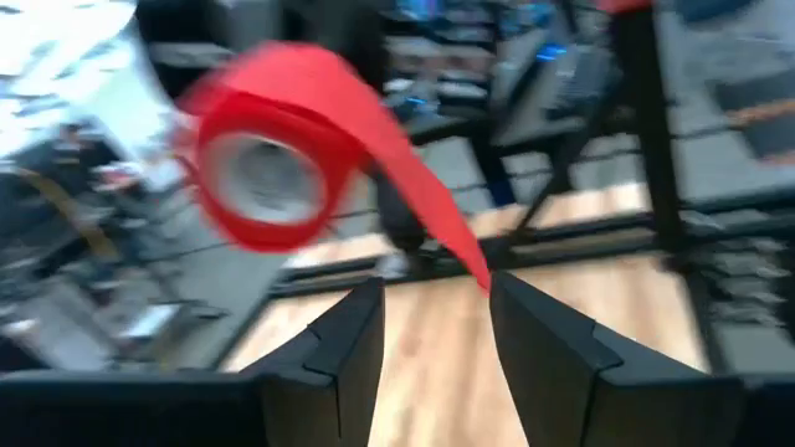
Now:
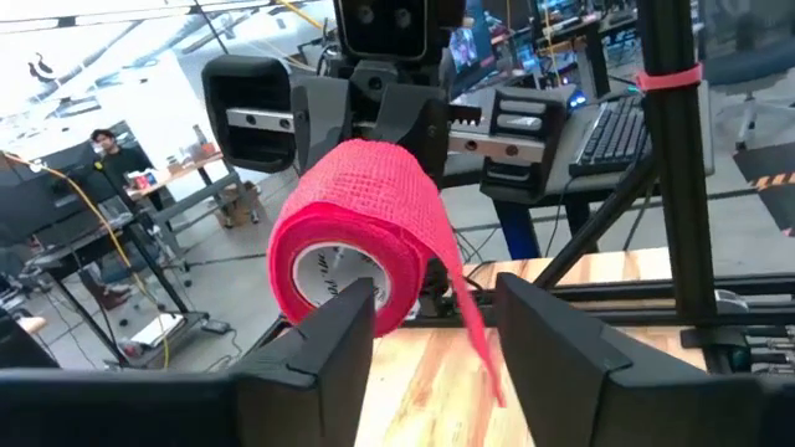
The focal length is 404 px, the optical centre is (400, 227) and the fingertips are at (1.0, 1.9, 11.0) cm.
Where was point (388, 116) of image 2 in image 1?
[317, 24]
